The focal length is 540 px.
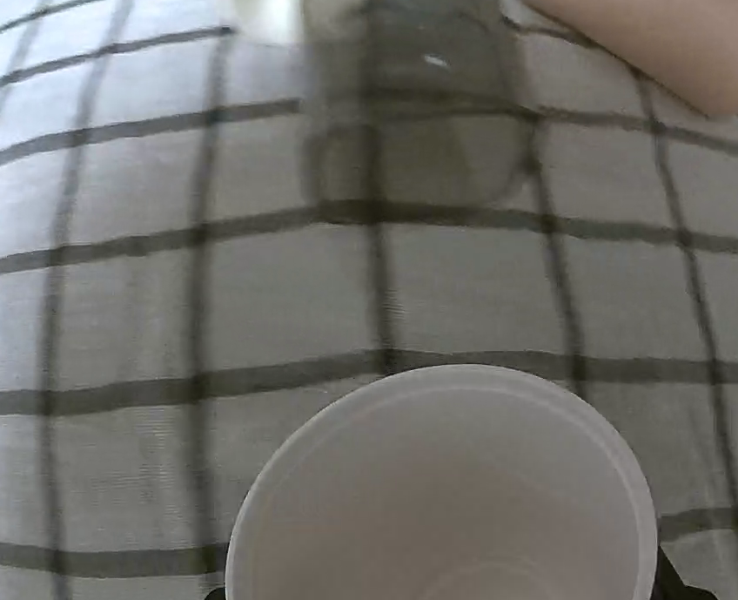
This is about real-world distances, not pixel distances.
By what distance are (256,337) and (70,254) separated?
8.5 cm

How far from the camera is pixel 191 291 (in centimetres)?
17.4

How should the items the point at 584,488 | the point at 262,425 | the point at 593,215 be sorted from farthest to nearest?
the point at 593,215
the point at 262,425
the point at 584,488

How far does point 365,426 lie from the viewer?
88mm

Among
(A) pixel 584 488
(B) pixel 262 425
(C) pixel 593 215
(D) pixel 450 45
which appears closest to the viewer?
(A) pixel 584 488

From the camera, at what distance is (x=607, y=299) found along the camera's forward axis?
6.74 inches

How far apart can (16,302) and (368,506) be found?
0.548 feet

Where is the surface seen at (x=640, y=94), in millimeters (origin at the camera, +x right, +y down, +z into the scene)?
(114, -97, 205)

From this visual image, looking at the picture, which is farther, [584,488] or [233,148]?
[233,148]

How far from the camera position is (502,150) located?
7.54 inches

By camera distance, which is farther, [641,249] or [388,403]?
[641,249]

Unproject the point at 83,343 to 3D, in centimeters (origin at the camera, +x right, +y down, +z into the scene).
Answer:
(-10.1, 1.1, 16.9)

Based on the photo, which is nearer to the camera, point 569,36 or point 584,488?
point 584,488

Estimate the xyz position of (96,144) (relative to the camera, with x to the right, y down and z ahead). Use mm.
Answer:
(-114, -68, 196)

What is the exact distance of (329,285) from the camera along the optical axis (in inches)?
6.84

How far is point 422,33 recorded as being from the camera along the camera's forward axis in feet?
0.688

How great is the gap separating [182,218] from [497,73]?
0.441ft

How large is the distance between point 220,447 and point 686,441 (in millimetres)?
154

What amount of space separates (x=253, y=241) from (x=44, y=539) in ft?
0.412

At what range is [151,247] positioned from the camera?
7.08 inches

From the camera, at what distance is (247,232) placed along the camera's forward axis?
18.1 cm

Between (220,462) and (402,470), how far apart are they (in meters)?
0.087

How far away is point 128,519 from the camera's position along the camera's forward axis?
5.87 inches
